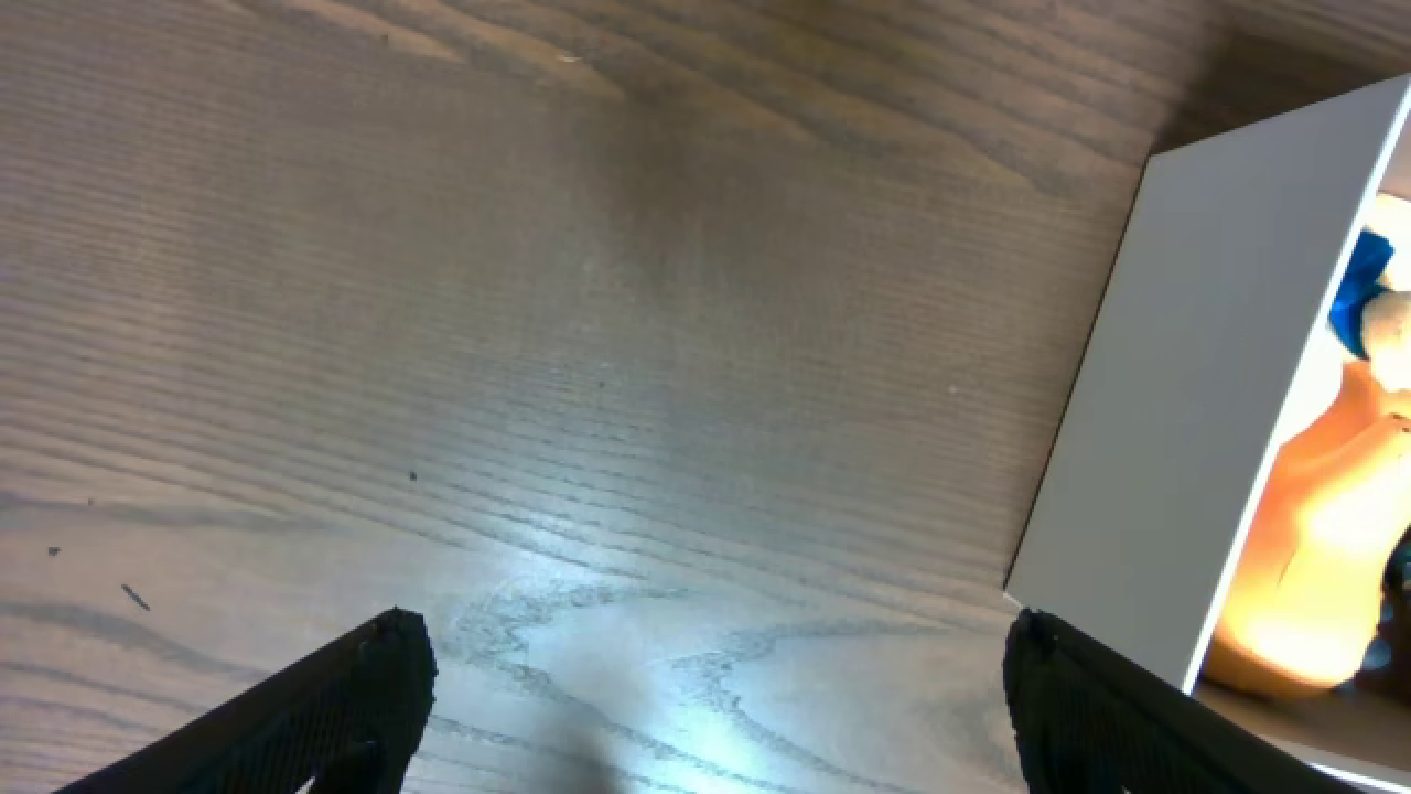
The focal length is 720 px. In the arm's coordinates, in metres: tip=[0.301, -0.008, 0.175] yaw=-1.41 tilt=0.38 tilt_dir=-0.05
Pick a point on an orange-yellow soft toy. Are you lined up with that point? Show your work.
Orange-yellow soft toy: at (1295, 629)
Going straight down, the gripper lands at: (667, 444)
Offset right in the image ~ 0.212 m
Offset up in the image ~ -0.055 m
Image right, in the arm's axes = (cos(yaw), sin(yaw)) = (cos(-1.41), sin(-1.41)) = (0.160, -0.987)
Image up, in the arm's axes = (-sin(yaw), cos(yaw)) = (0.987, 0.160)
Move = offset right * image right + offset up * image up = 0.212 * (0.160, -0.987) + (-0.055) * (0.987, 0.160) = (-0.020, -0.218) m
New position = tip + move = (0.301, -0.008) + (-0.020, -0.218) = (0.281, -0.226) m
Distance to move = sqrt((-0.020)**2 + (-0.218)**2) = 0.219 m
Lined up (within 0.02 m)? 0.219 >= 0.02, so no
